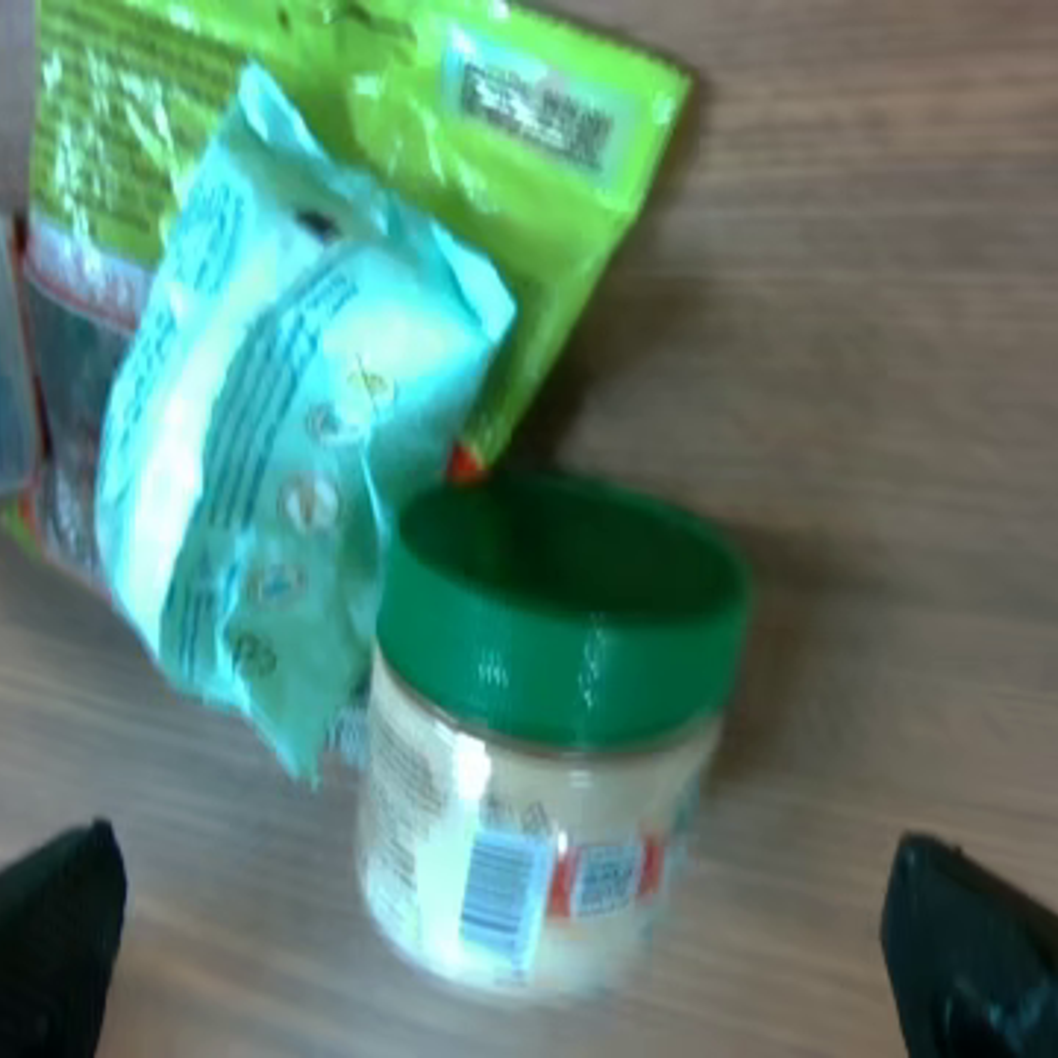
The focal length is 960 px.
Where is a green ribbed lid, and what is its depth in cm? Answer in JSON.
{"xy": [565, 589], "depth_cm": 15.8}
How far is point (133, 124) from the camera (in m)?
0.202
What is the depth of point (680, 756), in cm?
16.4
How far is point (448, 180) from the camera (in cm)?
18.9
